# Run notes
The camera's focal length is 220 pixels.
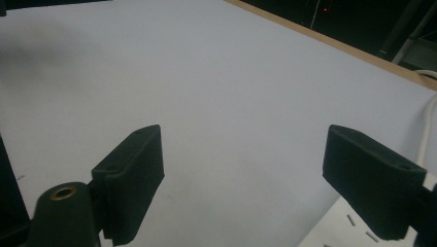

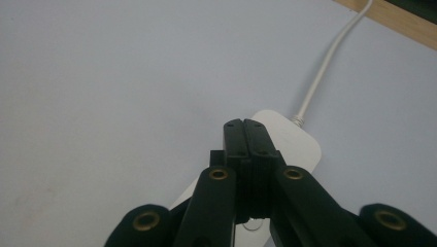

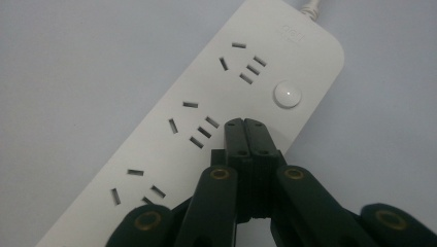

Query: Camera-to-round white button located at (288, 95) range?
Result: It's 11.6 cm away.
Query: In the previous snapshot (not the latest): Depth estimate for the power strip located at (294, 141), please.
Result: It's about 19.0 cm away.
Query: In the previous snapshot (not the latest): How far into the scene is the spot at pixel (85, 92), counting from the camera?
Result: Its depth is about 23.0 cm.
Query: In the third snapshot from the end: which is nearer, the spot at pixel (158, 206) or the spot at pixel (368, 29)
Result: The spot at pixel (158, 206) is in front.
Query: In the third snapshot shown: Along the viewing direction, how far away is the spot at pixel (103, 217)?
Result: It's 10.2 cm away.
